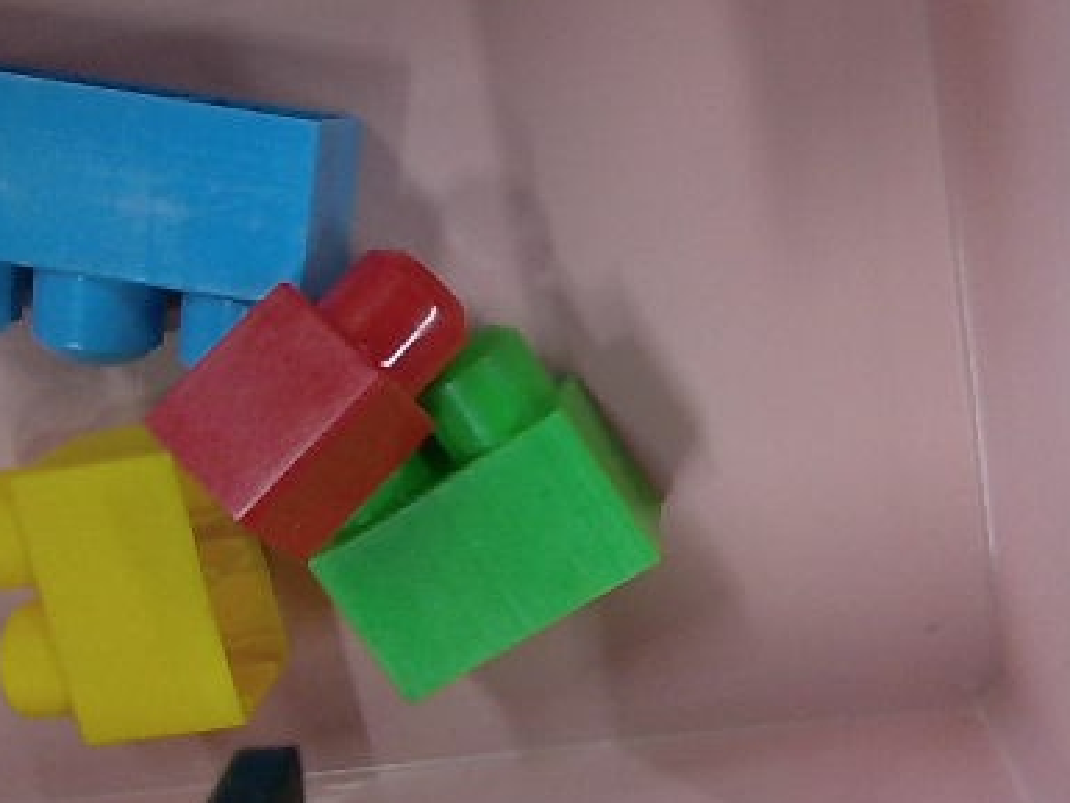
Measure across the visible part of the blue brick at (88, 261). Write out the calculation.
True size ~ 5.7 cm
Endpoints: (75, 358), (114, 85)
Apparent size = sqrt((114 - 75)**2 + (358 - 85)**2) = 276 px
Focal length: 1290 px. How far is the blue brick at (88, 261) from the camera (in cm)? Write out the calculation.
Depth = focal length * true size / apparent size = 1290 * 5.7 / 276 = 26.6 cm
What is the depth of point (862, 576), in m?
0.294
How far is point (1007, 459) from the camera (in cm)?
26.7
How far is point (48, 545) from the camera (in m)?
0.273
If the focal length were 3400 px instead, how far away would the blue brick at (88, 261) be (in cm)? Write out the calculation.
Depth = focal length * true size / apparent size = 3400 * 5.7 / 276 = 70.2 cm
